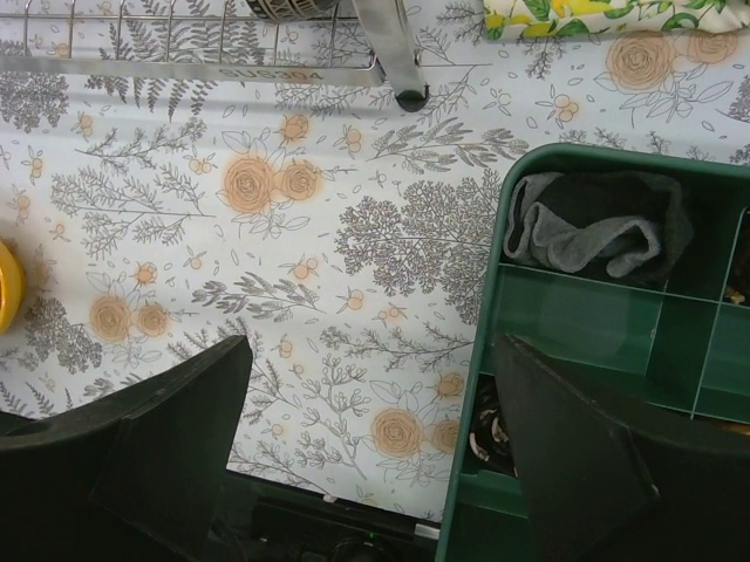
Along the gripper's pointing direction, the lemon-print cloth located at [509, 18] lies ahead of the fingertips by 22.6 cm.
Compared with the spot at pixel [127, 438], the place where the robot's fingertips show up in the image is higher.
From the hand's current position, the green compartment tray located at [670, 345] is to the right.
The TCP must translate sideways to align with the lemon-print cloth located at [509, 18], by 8.3 cm right.
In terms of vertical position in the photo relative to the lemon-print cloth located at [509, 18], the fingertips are further down.
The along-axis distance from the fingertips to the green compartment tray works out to 6.9 cm.
